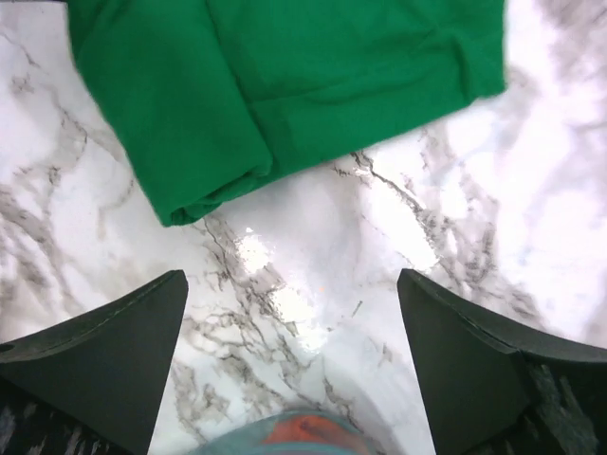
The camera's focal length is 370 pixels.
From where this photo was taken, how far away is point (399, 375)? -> Approx. 272 millimetres
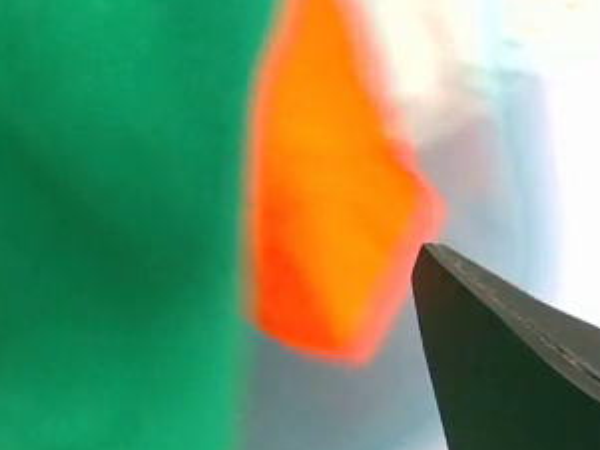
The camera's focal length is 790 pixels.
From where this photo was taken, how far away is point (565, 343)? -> Approx. 100 millimetres
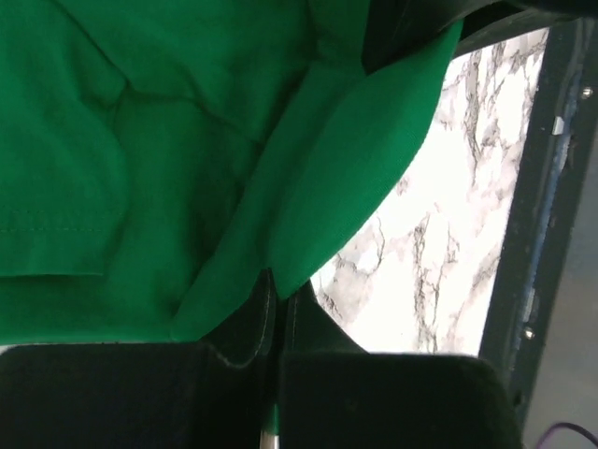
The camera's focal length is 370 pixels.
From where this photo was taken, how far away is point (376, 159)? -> Approx. 112 millimetres
